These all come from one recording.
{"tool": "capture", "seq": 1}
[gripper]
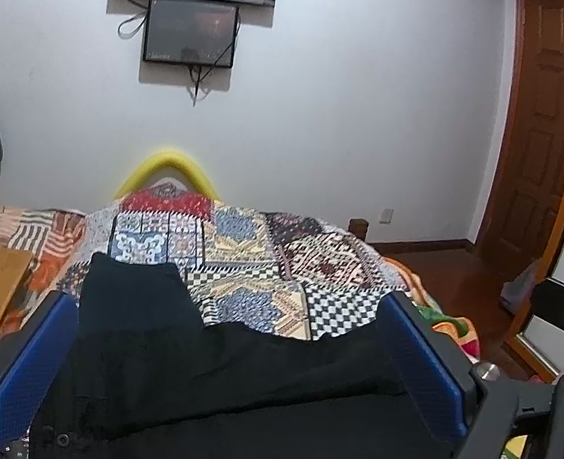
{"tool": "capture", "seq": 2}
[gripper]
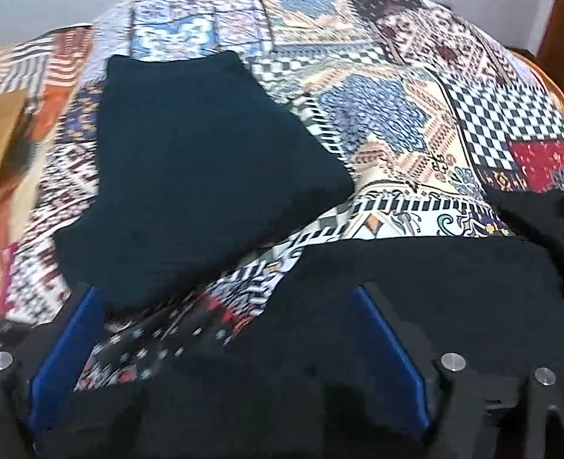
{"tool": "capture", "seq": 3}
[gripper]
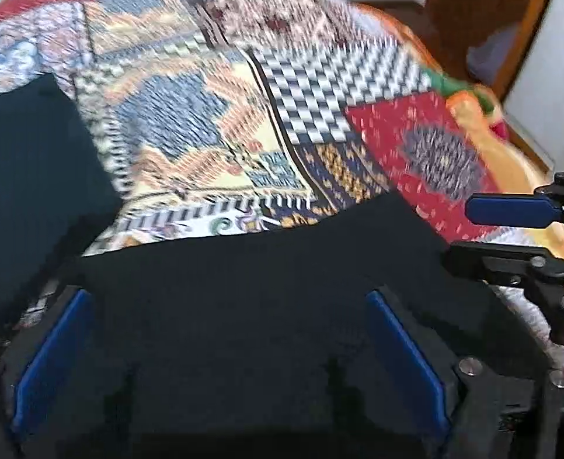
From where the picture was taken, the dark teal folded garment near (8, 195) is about 0.3 m away.
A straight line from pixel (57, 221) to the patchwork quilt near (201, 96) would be 0.2 m long.
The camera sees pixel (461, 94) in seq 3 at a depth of 0.4 m.
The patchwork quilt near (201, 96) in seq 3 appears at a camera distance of 0.3 m.
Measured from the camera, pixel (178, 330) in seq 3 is 0.2 m away.
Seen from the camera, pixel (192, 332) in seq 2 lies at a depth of 0.3 m.
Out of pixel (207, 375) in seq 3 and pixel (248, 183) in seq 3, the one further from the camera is pixel (248, 183) in seq 3.
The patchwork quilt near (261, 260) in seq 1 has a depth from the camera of 0.8 m.
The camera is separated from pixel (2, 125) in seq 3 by 0.3 m.
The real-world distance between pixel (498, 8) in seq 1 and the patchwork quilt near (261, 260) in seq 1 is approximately 2.4 m.
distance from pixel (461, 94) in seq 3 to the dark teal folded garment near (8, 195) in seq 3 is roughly 0.6 m
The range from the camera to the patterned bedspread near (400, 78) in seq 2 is 0.4 m.
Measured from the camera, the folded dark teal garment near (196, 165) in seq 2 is 0.3 m away.
